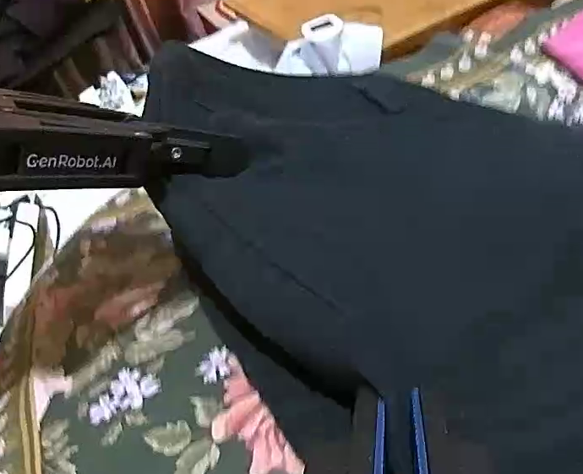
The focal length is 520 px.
From where this photo was taken, how far away is the pants @ (574, 291)?

About 5.7 inches

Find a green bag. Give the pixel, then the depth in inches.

Green bag not visible

